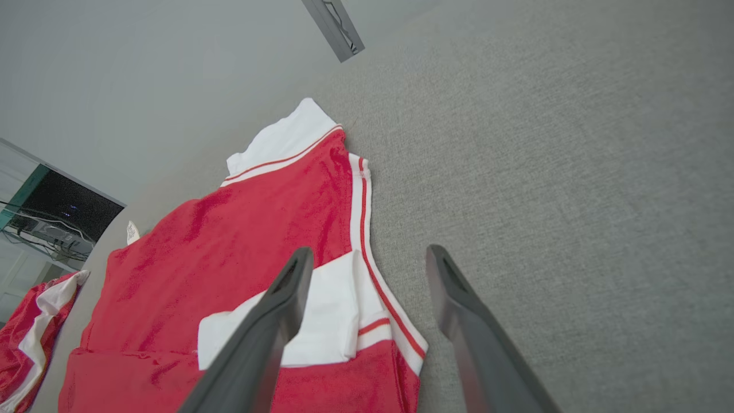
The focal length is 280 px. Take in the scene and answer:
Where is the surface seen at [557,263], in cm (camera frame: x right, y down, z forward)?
(9.2, 1.7, 13.4)

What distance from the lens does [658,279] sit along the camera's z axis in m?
0.113

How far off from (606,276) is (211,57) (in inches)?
31.27

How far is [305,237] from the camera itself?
0.213m

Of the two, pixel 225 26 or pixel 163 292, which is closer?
pixel 163 292

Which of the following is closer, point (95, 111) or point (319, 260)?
point (319, 260)

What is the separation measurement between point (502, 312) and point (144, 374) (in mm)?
283

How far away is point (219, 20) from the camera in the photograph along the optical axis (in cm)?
56.8

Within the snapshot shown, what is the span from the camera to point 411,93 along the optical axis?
9.85 inches

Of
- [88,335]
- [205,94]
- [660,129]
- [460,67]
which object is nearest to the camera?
[660,129]

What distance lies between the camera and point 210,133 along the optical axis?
2.551 ft

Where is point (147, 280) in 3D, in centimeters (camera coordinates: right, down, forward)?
(-24.4, 5.7, 30.6)

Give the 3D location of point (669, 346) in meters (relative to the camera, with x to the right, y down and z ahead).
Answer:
(0.117, 0.046, 0.103)

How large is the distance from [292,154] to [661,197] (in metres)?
0.274

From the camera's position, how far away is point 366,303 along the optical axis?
0.528ft

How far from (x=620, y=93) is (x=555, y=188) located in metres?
0.075

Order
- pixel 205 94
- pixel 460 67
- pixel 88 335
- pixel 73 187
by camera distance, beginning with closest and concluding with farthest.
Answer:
1. pixel 460 67
2. pixel 88 335
3. pixel 205 94
4. pixel 73 187

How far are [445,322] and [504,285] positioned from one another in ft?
0.239

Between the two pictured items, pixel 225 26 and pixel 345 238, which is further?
pixel 225 26

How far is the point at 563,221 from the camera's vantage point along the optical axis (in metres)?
0.141

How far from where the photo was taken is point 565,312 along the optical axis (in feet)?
0.410

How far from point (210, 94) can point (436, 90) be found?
67.5 cm

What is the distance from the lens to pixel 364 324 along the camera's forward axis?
15.6 centimetres
